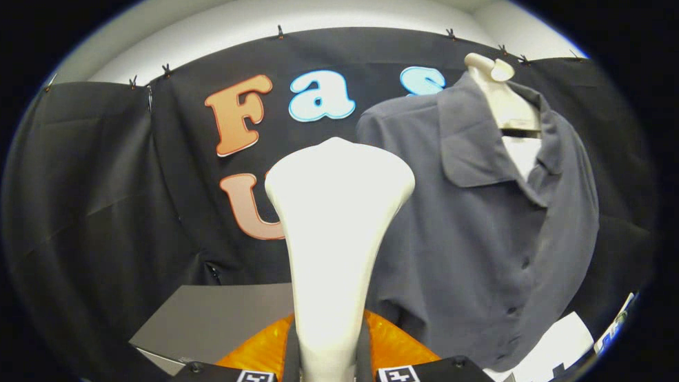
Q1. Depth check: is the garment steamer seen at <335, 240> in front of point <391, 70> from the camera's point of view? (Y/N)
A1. Y

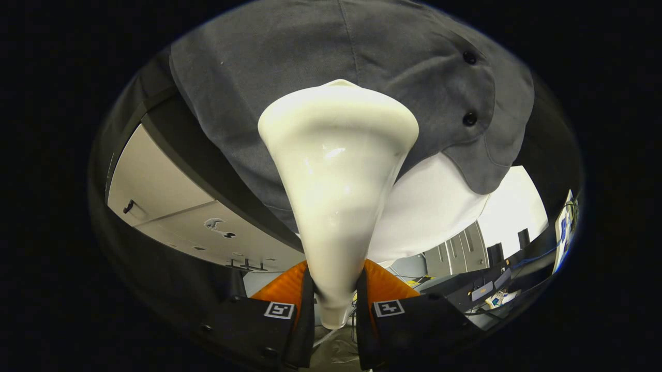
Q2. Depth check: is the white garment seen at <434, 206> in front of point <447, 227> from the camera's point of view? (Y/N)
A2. Y

